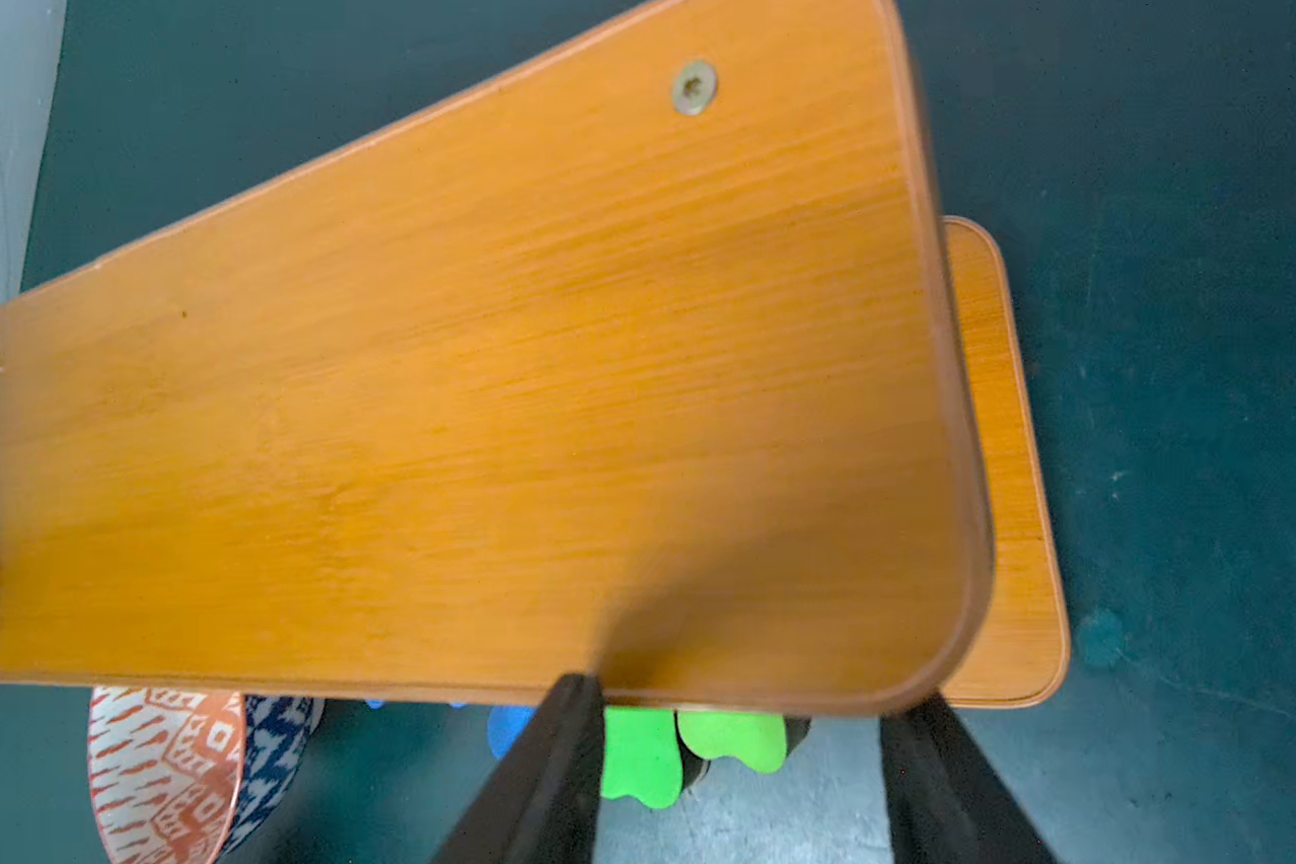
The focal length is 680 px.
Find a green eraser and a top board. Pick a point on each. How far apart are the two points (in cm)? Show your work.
Green eraser: at (745, 737), depth ≈ 20.3 cm
Top board: at (522, 404), depth ≈ 11.7 cm
Gap across the image ≈ 10.9 cm
Depth gap = 20.3 − 11.7 = 8.6 cm
Straight-line distance = √(gap across the image² + depth gap²) = √(10.9² + 8.6²) = 13.9 cm
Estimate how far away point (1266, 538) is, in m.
0.179
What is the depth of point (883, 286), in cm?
9.3
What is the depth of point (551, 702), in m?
0.085
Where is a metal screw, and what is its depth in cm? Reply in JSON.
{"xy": [698, 78], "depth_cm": 11.1}
